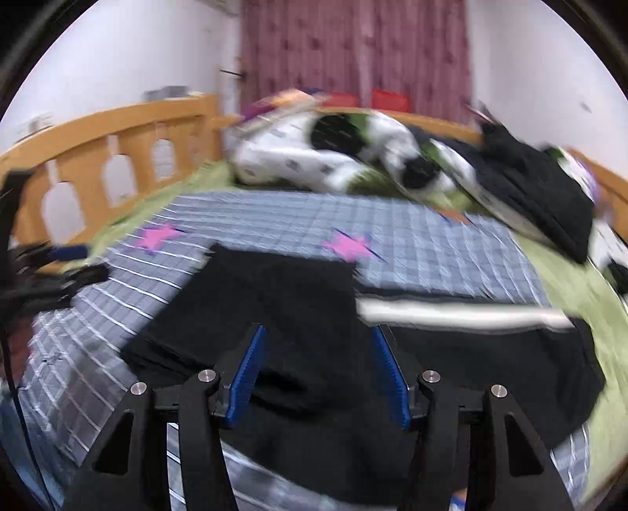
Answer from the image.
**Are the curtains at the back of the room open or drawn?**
Drawn

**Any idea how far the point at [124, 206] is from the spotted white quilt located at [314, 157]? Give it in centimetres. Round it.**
65

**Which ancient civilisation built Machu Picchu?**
The Inca

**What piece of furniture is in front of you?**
A bed with a wooden frame

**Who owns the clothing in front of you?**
I can't tell from the photo who owns it.

